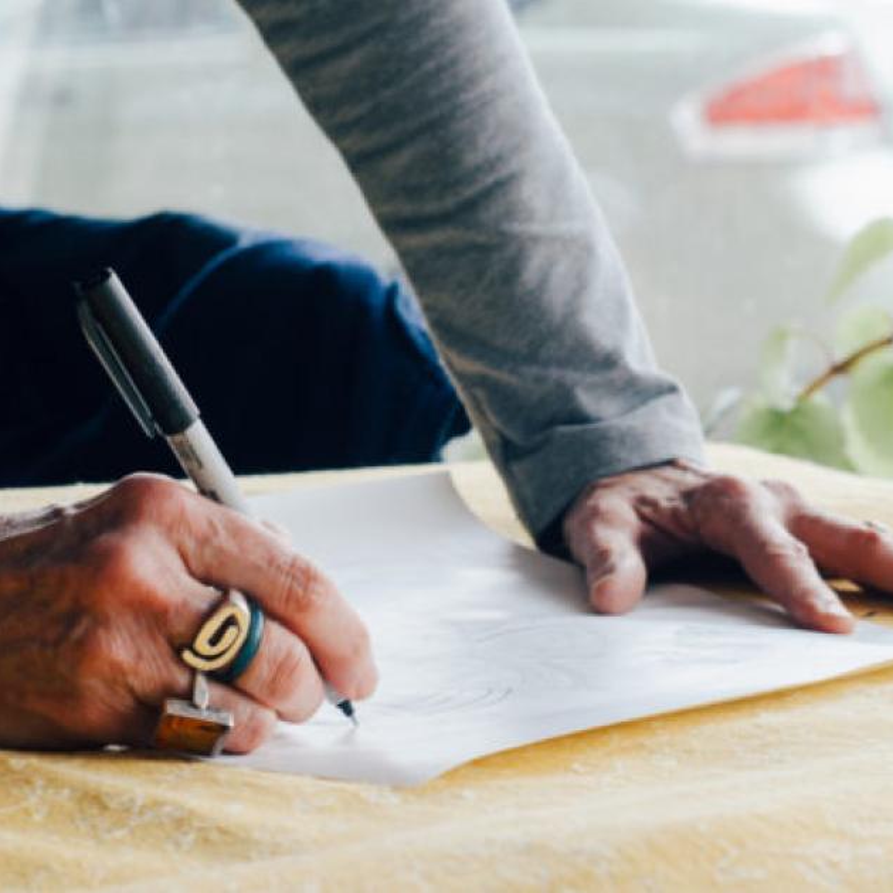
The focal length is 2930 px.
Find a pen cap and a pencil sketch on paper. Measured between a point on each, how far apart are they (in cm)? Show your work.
Pen cap: at (135, 356), depth ≈ 85.3 cm
Pencil sketch on paper: at (529, 638), depth ≈ 91.9 cm
Gap across the image ≈ 14.3 cm
Depth gap = 91.9 - 85.3 = 6.6 cm
Distance = sqrt(gap across the image^2 + depth gap^2) = sqrt(14.3^2 + 6.6^2) = 15.7 cm
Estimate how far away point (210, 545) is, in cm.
81.5
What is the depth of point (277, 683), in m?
0.807
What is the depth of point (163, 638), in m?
0.803
